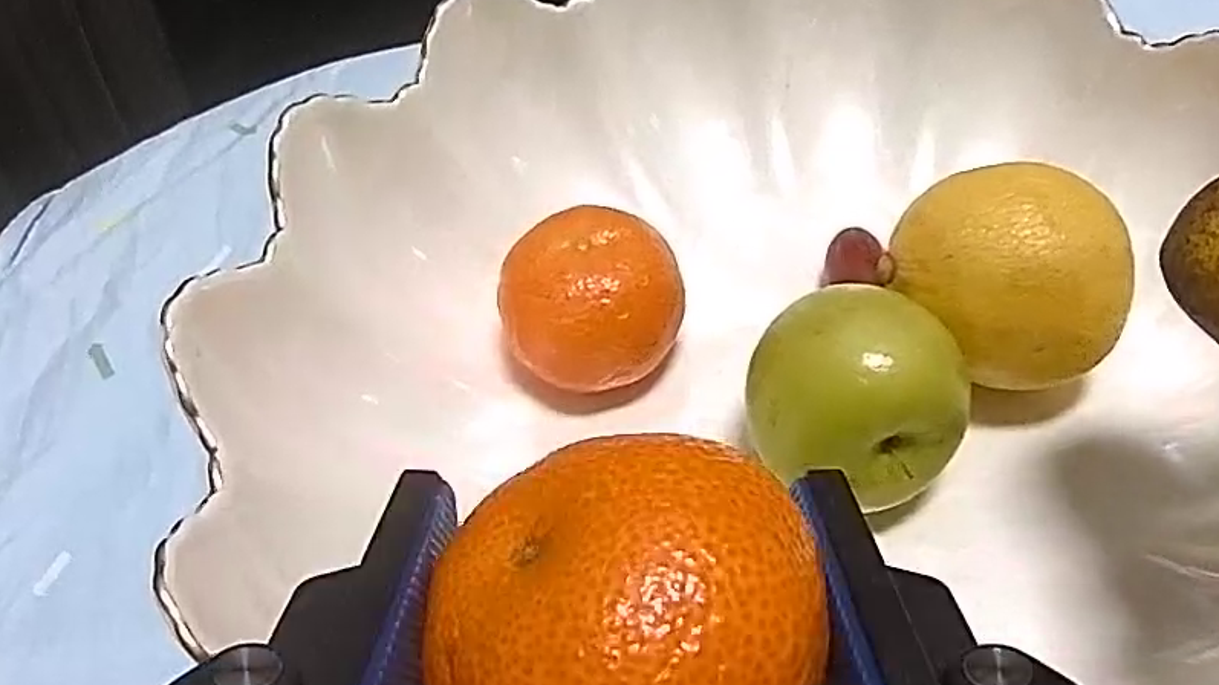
Input: To get the white scalloped bowl at 1101,523 over to the large orange at 626,613, would it have to move closer to the camera or farther from the camera?
Output: Closer.
Input: If the robot picked up the smaller orange at 592,282, which way would it have to carry it in the image to reach the white scalloped bowl at 1101,523, down or up?
Output: Down.
Input: If the large orange at 626,613 were picked up and set down at the white scalloped bowl at 1101,523, which way would it have moved across the image: left or right?
Output: Right.
Input: If the robot picked up the smaller orange at 592,282 and carried it to the large orange at 626,613, would that object end up farther from the camera or closer to it than where it started?
Output: Closer.
Input: Is the smaller orange at 592,282 too wide for a 2cm grip? True or false?
Output: True.
Input: Toward the smaller orange at 592,282 in the image: is the large orange at 626,613 moved up or down?
Output: Up.
Input: To reach the smaller orange at 592,282, which way would the white scalloped bowl at 1101,523 need to slide across the image, right or left?
Output: Left.
